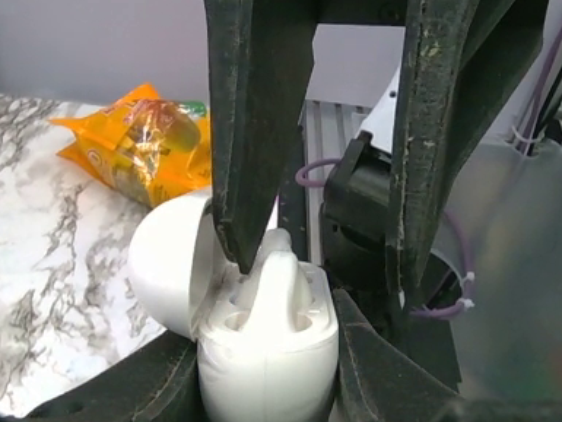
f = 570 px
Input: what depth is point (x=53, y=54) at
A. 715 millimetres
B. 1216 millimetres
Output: A
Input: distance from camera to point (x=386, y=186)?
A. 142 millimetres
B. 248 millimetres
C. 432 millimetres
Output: C
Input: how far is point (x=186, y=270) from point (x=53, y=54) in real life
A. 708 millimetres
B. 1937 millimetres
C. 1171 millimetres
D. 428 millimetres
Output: A
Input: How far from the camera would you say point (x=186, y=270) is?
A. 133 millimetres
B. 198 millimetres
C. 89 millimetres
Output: C
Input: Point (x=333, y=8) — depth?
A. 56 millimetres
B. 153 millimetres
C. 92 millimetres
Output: B
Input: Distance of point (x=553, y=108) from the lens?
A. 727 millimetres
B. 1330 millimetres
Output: A
